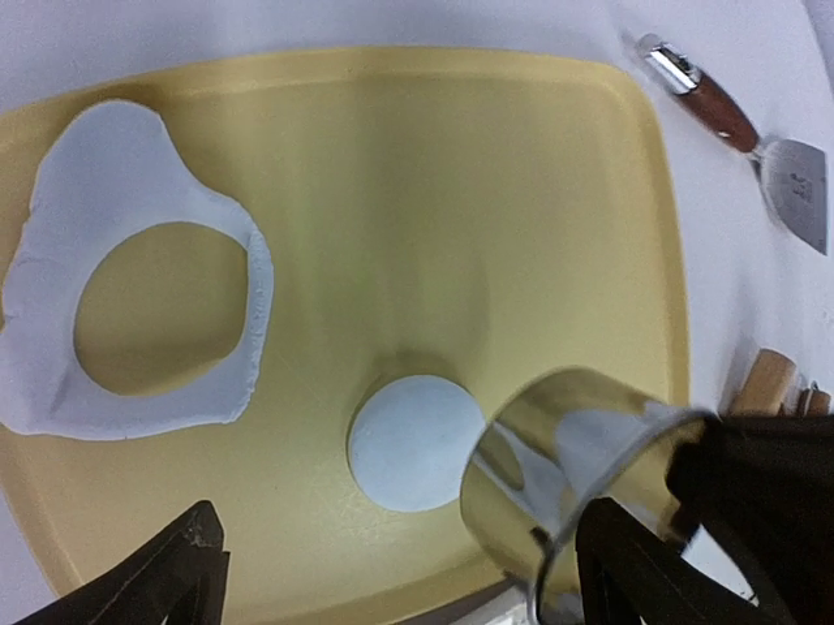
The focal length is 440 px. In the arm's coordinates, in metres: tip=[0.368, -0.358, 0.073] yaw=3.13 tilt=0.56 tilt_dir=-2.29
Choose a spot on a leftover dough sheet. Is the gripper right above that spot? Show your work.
Leftover dough sheet: at (104, 171)
Spot straight below the gripper: (339, 443)
Gap right in the picture: about -0.079 m
Gap up in the picture: about 0.093 m
Picture right, in the arm's axes = (cos(yaw), sin(yaw)) = (cos(3.13), sin(3.13)) = (-1.000, 0.012)
Picture up, in the arm's axes = (-sin(yaw), cos(yaw)) = (-0.012, -1.000)
Move = gap right * picture right + gap up * picture up = -0.079 * (-1.000, 0.012) + 0.093 * (-0.012, -1.000) = (0.078, -0.094) m
Goal = tip + move = (0.368, -0.358) + (0.078, -0.094) = (0.446, -0.452) m
Distance to move = sqrt(0.078^2 + (-0.094)^2) = 0.122 m
Lined up (within 0.02 m)? 0.122 >= 0.02, so no
